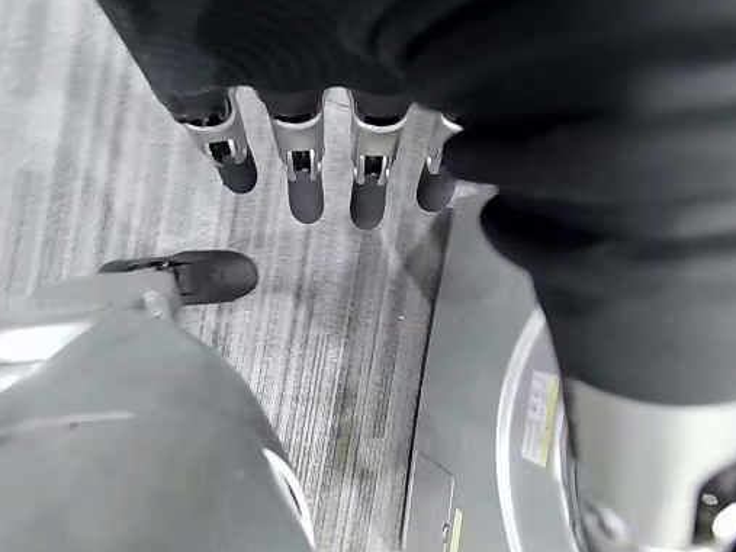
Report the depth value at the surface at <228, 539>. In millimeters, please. Approximately 133 millimeters.
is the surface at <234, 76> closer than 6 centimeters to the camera no
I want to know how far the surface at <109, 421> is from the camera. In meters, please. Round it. I'd estimate 0.16 meters.
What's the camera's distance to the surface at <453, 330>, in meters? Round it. Its depth is about 0.61 meters.
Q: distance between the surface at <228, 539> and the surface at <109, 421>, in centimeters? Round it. Roughly 6 centimeters in a straight line.
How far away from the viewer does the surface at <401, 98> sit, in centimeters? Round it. It's roughly 11 centimeters from the lens.
